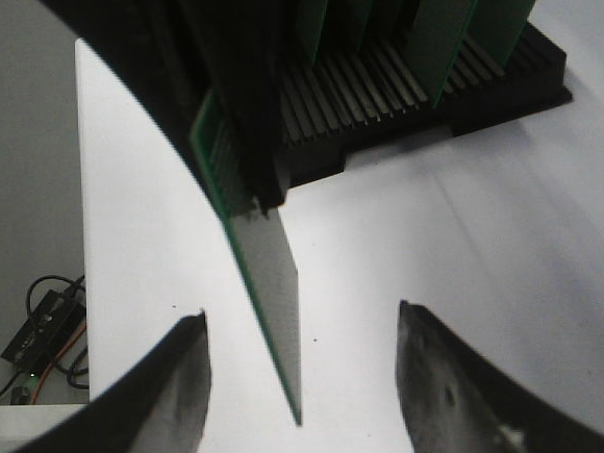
- Which of these two is further from the camera: the surface at (17, 153), the surface at (504, 271)?
[A] the surface at (504, 271)
[B] the surface at (17, 153)
- B
- From where the camera is, is the surface at (1, 299) the more distant one compared to the surface at (572, 357)?
[A] Yes
[B] No
- A
- Which is at less depth: the surface at (601, 189) or the surface at (173, 442)?
[A] the surface at (601, 189)
[B] the surface at (173, 442)
- B
- How far into the scene is the surface at (276, 30), counting from the camera?
[A] 7.0 in
[B] 4.2 in
[C] 2.6 in
[D] 11.5 in
- B
- Kindly provide the distance between the surface at (173, 442) and the surface at (601, 189).
[A] 13.3 in
[B] 9.1 in
[C] 6.2 in
- A
- Could you work out the distance between the surface at (572, 357) and the surface at (276, 30)?
[A] 4.8 in
[B] 7.0 in
[C] 10.4 in
- C
